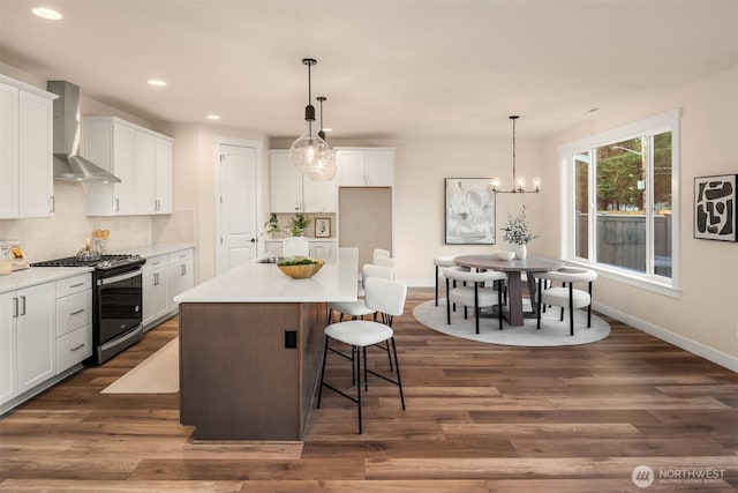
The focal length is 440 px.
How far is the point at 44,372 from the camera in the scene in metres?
3.32

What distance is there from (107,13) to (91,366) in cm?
294

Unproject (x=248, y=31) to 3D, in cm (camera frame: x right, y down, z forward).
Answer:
(-88, -156, 317)

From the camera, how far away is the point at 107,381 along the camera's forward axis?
3.60m

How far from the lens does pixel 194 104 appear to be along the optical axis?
17.1 ft

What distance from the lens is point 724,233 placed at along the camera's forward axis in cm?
389

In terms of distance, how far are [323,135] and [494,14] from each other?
217 cm

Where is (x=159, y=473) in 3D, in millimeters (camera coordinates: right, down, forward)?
(-1106, 1201, 2307)

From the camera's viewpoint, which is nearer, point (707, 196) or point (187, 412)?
point (187, 412)

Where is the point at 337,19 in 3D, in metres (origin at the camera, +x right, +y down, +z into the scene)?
(-0.22, -1.55, 2.97)

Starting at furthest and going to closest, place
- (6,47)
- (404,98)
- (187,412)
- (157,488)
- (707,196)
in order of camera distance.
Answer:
(404,98)
(707,196)
(6,47)
(187,412)
(157,488)

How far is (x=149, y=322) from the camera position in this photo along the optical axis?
196 inches

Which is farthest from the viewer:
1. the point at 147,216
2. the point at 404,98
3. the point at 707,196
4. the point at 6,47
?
the point at 147,216

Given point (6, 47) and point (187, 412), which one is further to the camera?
point (6, 47)

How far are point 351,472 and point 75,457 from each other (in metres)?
1.57

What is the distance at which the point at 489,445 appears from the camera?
2586 millimetres

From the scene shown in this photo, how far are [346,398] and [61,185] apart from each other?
11.9 feet

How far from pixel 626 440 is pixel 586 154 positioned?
4932 mm

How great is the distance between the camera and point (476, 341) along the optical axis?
4.68 m

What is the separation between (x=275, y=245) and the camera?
7.19 metres

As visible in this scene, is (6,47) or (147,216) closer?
(6,47)

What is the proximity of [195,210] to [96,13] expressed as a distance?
3.62 metres

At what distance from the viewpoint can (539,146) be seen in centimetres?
781
